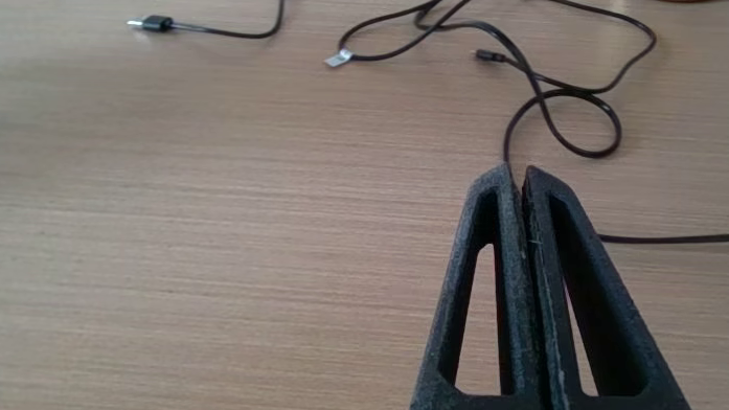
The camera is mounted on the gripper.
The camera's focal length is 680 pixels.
Input: Would you say the point at (378, 47) is behind the point at (688, 327), depth-wise, from the camera's view?
Output: yes
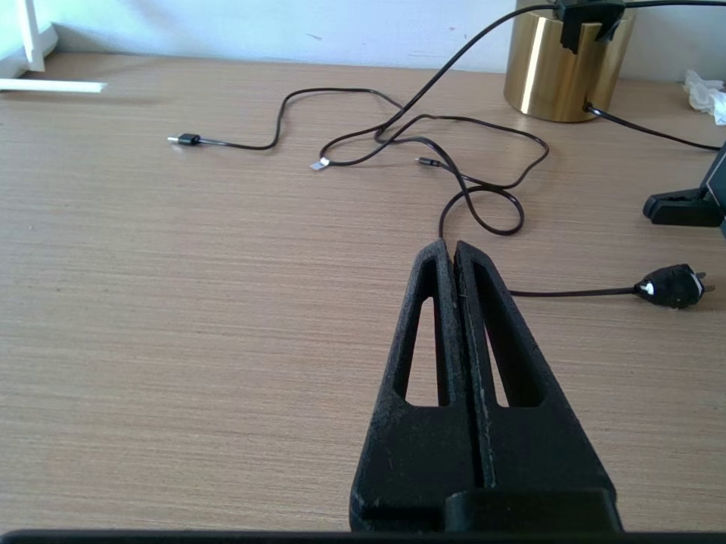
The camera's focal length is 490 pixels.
Input: Would you say the point at (538, 417) is behind the point at (591, 214), depth-wise, from the camera's view?
Output: no
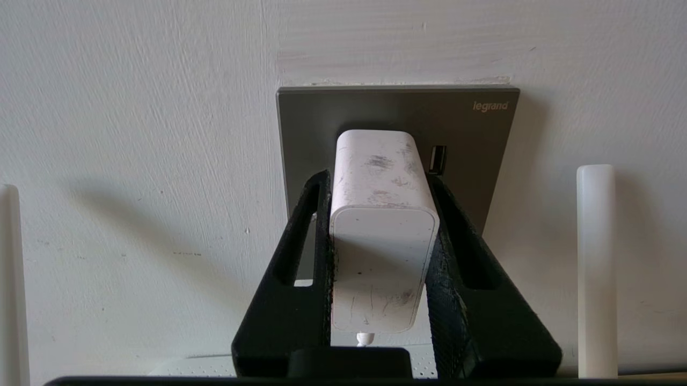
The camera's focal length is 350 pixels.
Input: Would you say the point at (241, 58) is behind the point at (235, 224), depth-wise, from the camera's view?
Output: no
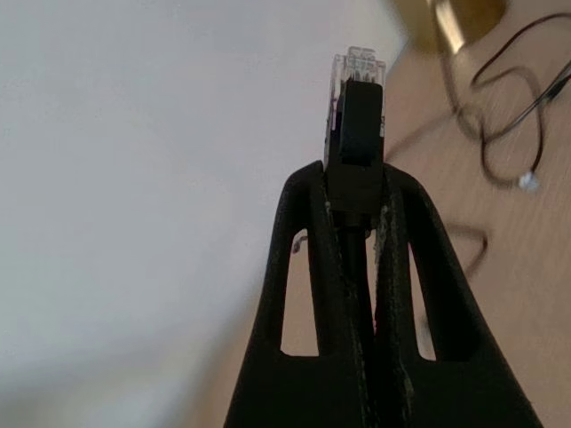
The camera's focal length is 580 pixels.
Input: Would you say the point at (51, 321) is behind the point at (171, 339), depth-wise, from the camera's view?
Output: no
